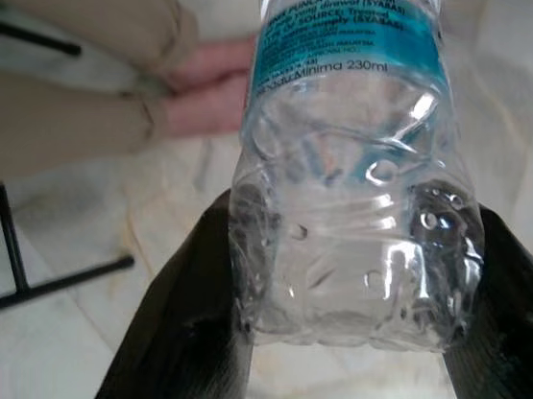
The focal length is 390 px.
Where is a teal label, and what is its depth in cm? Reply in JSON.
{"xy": [359, 30], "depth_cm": 7.8}
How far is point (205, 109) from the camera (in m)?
0.654
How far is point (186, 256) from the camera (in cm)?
7.0
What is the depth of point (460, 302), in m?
0.067
